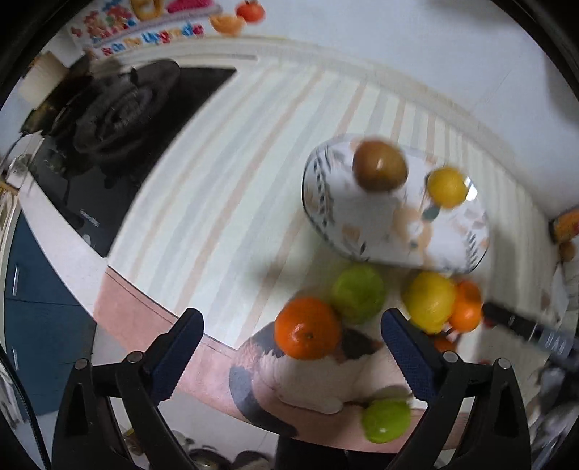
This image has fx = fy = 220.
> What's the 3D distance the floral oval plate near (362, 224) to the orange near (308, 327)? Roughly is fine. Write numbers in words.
thirteen centimetres
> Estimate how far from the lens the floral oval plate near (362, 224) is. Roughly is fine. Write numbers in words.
twenty-four centimetres
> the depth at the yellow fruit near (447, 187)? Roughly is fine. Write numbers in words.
twenty-one centimetres
